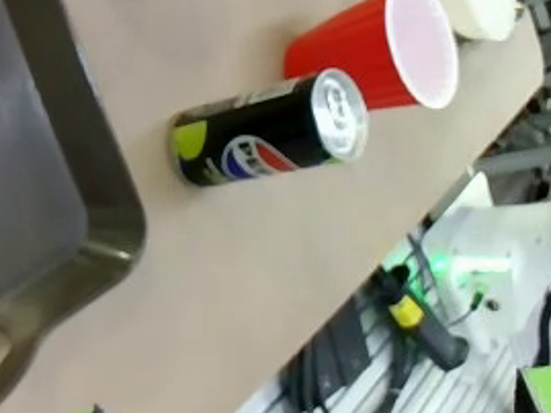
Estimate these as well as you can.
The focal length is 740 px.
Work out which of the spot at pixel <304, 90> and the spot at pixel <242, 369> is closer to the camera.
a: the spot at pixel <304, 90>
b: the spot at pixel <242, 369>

a

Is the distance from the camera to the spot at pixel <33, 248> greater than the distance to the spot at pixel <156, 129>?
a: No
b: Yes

a

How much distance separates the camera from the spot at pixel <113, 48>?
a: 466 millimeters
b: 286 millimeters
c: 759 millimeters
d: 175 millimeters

a

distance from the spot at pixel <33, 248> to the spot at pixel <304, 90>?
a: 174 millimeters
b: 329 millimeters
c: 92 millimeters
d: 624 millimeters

a

